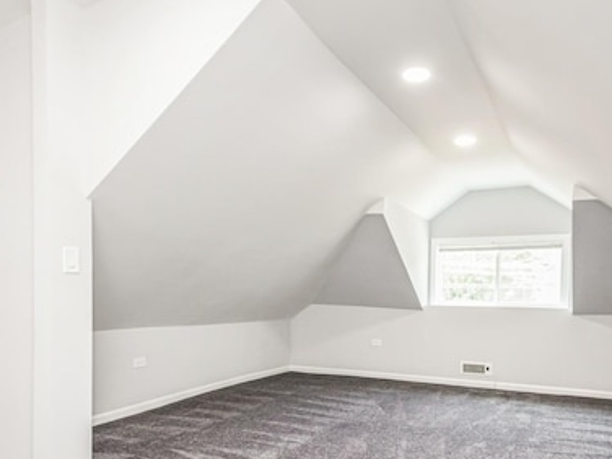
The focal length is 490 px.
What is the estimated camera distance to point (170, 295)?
4.41 m

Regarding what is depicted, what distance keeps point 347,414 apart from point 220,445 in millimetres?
1332

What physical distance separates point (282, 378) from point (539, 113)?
4410 millimetres

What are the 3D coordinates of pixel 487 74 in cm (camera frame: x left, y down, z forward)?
(-106, -90, 284)

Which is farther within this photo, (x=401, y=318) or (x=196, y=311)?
(x=401, y=318)

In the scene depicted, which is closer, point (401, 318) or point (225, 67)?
point (225, 67)

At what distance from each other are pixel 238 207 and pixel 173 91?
4.46 feet

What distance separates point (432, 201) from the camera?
5838 millimetres

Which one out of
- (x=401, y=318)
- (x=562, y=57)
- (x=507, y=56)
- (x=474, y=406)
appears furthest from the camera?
(x=401, y=318)

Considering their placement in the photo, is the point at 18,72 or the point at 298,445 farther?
the point at 298,445

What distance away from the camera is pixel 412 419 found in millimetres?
4217

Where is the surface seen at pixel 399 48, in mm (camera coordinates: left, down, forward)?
(-528, -998, 2761)

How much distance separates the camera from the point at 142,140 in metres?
2.71

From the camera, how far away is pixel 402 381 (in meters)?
5.89

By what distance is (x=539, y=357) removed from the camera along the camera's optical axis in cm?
527

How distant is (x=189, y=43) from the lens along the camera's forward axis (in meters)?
2.56

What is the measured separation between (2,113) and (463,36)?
2515 millimetres

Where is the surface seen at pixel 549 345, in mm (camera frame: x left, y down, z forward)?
(-2716, 1295, 5223)

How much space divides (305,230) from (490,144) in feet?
6.15

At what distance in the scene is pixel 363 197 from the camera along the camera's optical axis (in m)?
4.92

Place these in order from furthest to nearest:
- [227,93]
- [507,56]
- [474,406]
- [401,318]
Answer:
1. [401,318]
2. [474,406]
3. [227,93]
4. [507,56]

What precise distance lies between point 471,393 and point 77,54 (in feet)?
15.6

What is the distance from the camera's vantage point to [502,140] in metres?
4.21
